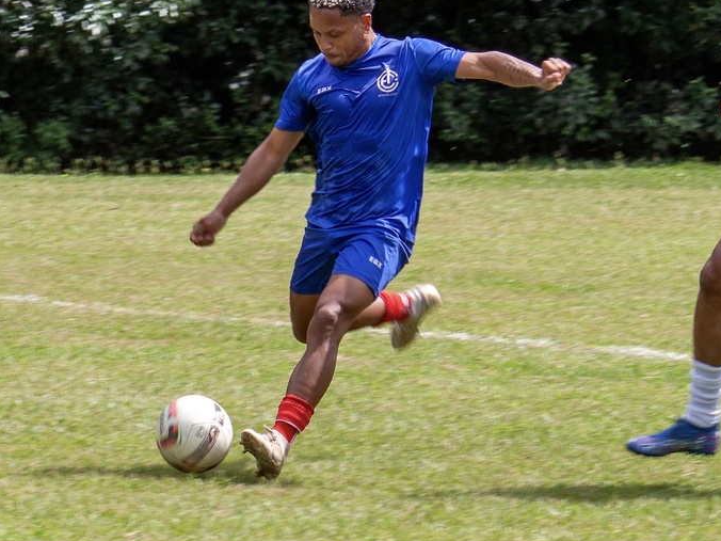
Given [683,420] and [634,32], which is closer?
[683,420]

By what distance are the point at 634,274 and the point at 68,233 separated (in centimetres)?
596

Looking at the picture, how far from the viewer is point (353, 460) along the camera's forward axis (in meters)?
11.9

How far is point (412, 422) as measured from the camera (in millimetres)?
13097

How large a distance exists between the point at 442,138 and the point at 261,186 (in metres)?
25.4

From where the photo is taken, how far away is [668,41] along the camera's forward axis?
125ft

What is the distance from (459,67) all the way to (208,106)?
2766 cm

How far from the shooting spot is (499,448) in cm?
1221

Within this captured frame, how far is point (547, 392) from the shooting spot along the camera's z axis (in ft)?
46.4

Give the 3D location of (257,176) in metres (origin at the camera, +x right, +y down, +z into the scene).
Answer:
(-0.43, -0.40, 12.65)

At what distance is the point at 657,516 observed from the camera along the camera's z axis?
33.7 feet

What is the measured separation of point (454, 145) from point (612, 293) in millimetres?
20287

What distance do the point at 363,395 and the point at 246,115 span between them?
25.7m

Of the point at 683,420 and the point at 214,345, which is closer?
the point at 683,420

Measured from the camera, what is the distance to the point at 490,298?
19.2 metres

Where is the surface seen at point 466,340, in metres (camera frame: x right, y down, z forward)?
(0.59, 0.39, 16.59)

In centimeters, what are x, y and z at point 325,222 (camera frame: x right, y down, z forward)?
(-14, -20, 1245)

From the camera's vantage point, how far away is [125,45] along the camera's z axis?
3680 centimetres

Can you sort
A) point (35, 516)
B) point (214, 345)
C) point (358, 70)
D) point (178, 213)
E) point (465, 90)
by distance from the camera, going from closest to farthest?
1. point (35, 516)
2. point (358, 70)
3. point (214, 345)
4. point (178, 213)
5. point (465, 90)

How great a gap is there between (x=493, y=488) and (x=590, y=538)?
1.31 m

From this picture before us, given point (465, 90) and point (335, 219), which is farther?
point (465, 90)

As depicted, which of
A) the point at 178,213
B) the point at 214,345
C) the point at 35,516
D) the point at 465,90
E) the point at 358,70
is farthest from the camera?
the point at 465,90

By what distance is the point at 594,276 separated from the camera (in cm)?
2058
